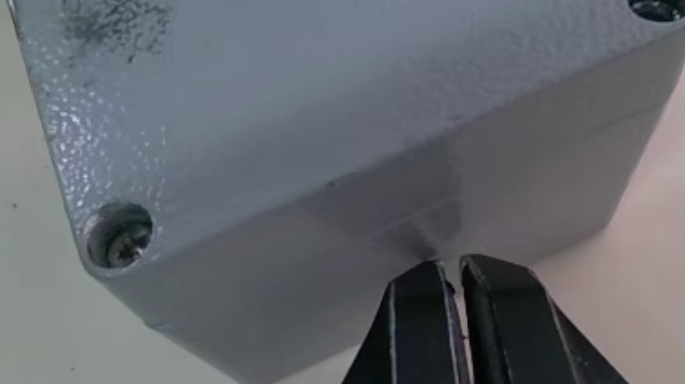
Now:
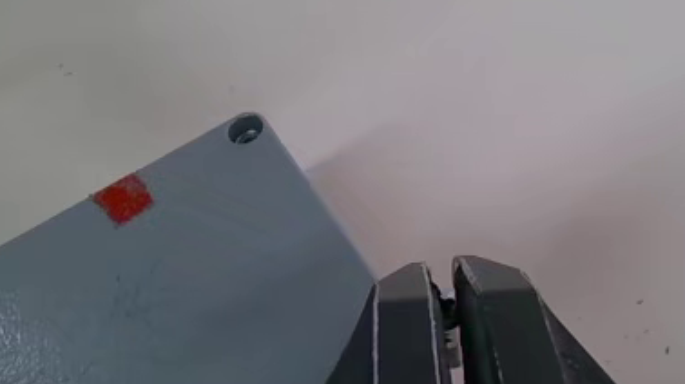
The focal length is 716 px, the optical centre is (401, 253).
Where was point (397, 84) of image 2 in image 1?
out of view
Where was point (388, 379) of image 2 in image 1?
on the gripper
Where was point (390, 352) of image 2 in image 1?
on the gripper
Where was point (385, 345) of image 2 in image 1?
on the gripper
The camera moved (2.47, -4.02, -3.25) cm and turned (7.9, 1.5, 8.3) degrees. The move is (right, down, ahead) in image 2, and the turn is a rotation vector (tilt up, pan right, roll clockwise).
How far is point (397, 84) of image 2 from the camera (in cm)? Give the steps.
Same point in image 1: out of view, so can't triangulate
Depth by eye ~ 21.3 cm
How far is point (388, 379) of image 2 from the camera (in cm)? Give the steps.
Same point in image 1: it moves with the camera, so can't triangulate
Depth by eye ~ 7.2 cm
